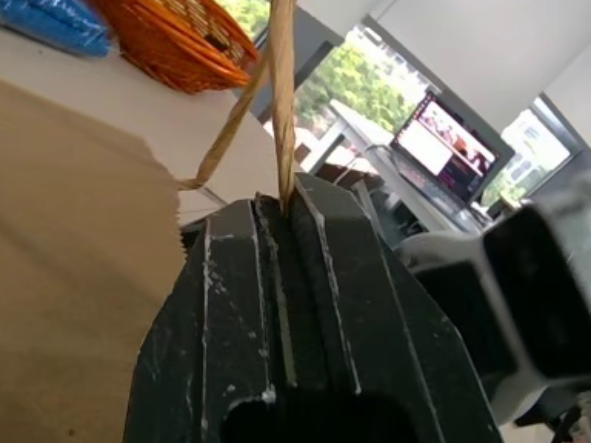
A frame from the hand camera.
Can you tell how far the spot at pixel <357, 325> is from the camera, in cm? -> about 6.4 cm
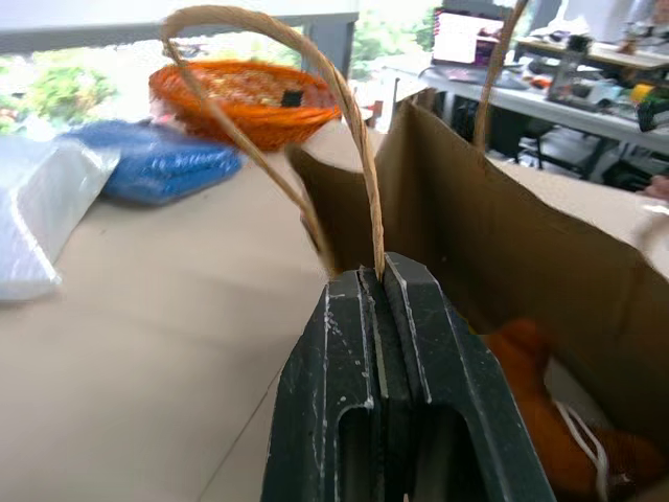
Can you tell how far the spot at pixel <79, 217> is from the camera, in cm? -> about 38.8 cm
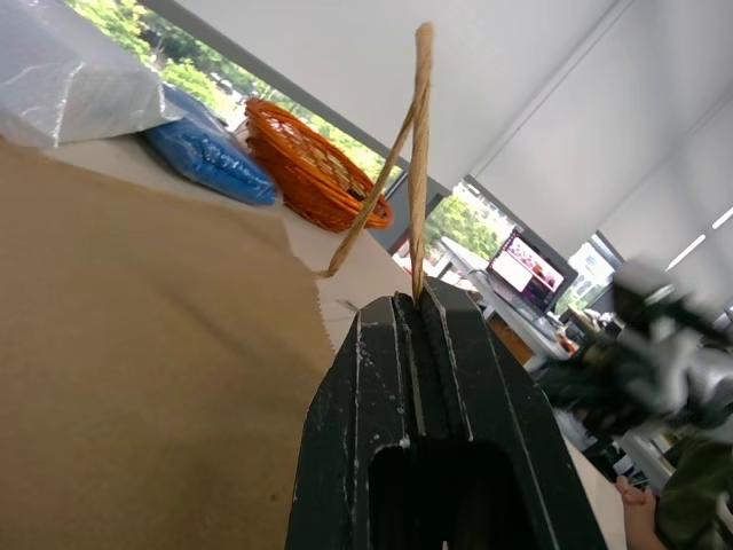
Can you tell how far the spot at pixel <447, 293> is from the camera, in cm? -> about 8.1 cm
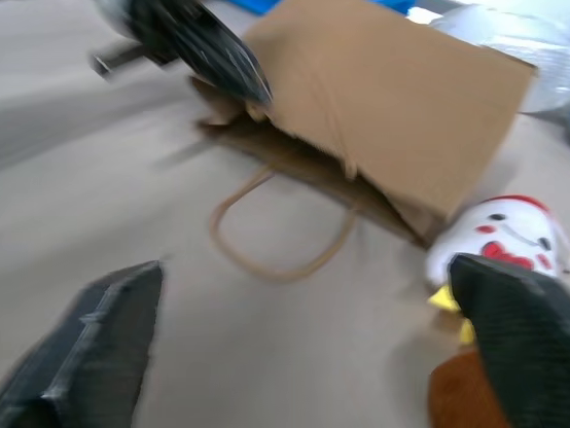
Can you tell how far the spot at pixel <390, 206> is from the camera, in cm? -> about 29.1 cm
